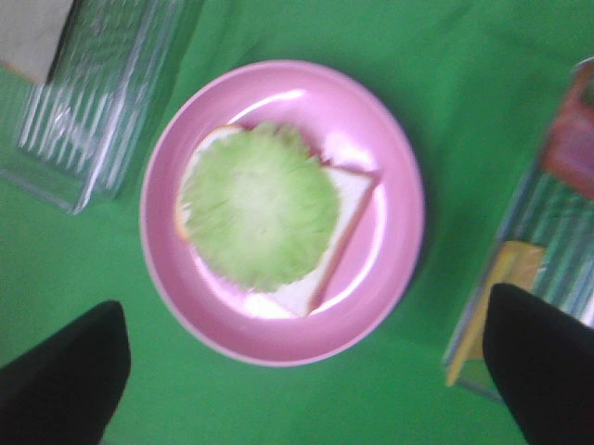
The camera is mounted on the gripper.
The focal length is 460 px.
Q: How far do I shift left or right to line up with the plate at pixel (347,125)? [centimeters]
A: right 4.0 cm
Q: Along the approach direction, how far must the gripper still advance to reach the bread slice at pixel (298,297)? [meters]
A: 0.181 m
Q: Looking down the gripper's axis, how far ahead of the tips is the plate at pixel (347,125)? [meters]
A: 0.224 m
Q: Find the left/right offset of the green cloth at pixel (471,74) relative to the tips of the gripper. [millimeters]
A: right 120 mm
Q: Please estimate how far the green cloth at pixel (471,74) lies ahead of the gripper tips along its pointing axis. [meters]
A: 0.218 m
